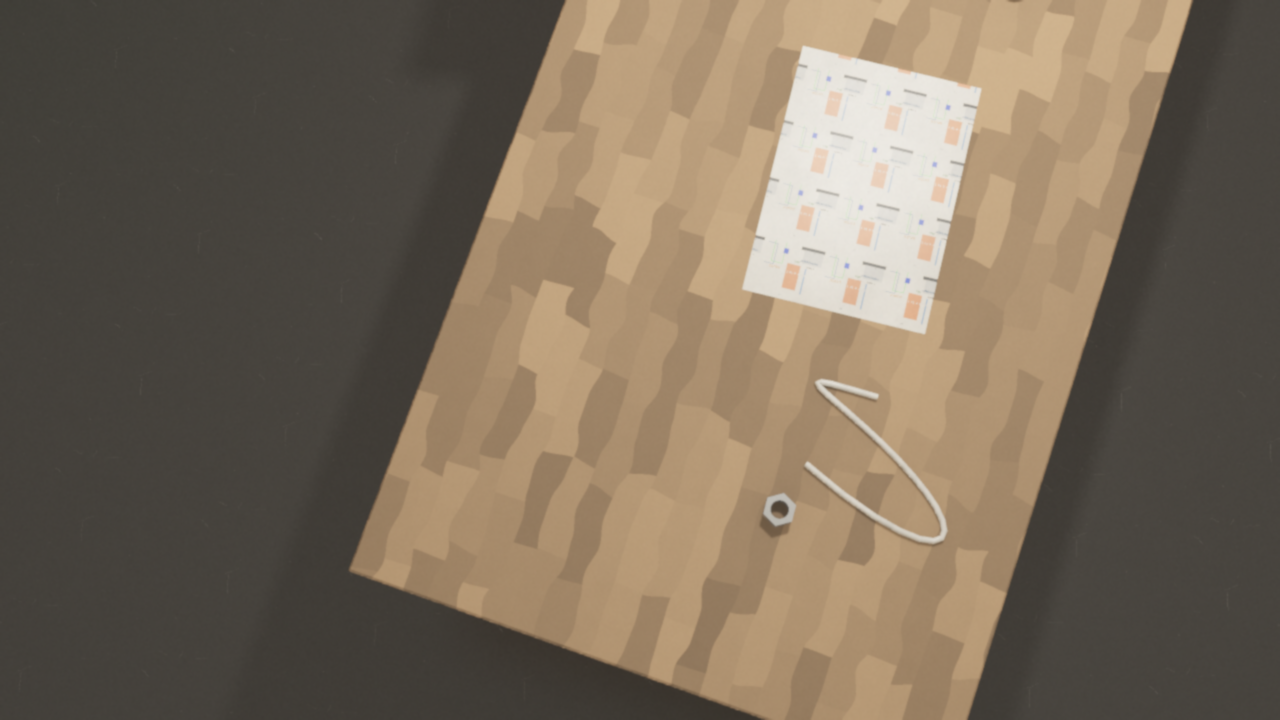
Q: What is the depth separation between the nut at <783, 500> and pixel <351, 689>, the farther of the two?
A. 1.0 m B. 0.6 m
A: B.
Q: At what distance from the camera does pixel <918, 152> appear?
A. 2.2 m B. 3.9 m
A: A.
Q: Does pixel <531, 440> lie farther from the camera than pixel <391, 78>?
A. No B. Yes
A: A.
Q: I want to know how far pixel <53, 39> is from the camera.
A. 4.7 m B. 1.8 m C. 2.9 m
A: C.
Q: Let me know the depth of pixel <458, 157>.
A. 1.8 m B. 2.9 m
A: B.
Q: Range to pixel <1206, 676>?
A. 0.8 m B. 1.5 m C. 5.1 m D. 2.7 m
A: D.
